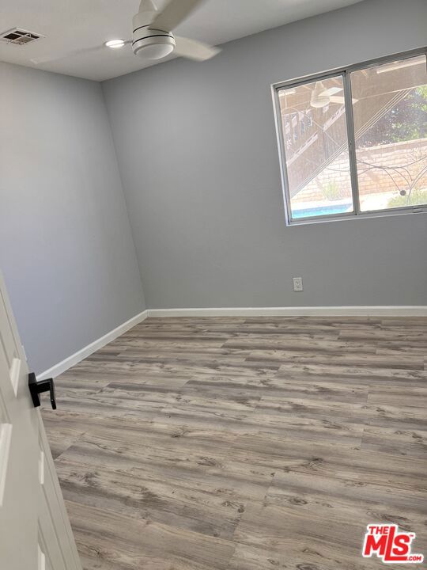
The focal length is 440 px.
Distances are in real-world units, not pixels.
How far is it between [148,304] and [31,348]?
5.43 ft

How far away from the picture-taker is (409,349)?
3162mm

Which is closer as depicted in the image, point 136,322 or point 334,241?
point 334,241

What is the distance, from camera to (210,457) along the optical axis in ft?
7.48

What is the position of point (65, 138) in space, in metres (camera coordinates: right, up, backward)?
(-1.31, 1.29, -3.89)

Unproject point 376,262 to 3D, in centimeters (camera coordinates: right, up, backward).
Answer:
(139, 19, -376)

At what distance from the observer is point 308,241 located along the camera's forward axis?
13.0 feet

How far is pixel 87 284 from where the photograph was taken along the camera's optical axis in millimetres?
4074

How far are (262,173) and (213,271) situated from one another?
1.08m

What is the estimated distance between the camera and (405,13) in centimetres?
322

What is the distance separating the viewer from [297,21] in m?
3.51

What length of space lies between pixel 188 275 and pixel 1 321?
3.61 m

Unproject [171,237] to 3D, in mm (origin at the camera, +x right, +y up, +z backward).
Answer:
(-436, 493, -4555)

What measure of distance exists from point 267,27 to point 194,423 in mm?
3079

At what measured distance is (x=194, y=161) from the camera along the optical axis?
4.21 m

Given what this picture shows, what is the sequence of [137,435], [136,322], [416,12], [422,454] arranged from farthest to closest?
[136,322]
[416,12]
[137,435]
[422,454]

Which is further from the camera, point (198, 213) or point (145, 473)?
point (198, 213)

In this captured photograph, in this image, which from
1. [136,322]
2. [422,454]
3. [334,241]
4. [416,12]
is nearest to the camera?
[422,454]

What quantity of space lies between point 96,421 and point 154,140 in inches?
108

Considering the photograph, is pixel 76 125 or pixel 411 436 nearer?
pixel 411 436

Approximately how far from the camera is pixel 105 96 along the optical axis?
4.40 metres

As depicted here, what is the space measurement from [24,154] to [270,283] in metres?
2.39

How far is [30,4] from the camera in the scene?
8.07ft
